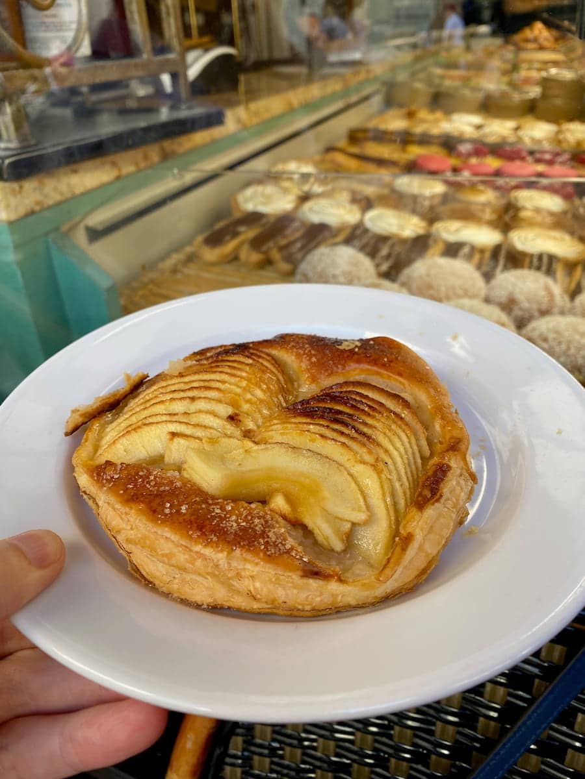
Which is bigger, the caramelized apple slice @ column 281, row 478 or the apple tart @ column 278, row 474? -> The apple tart.
Let me know the depth of the caramelized apple slice @ column 281, row 478. [centimeters] -> About 22.3 centimetres.
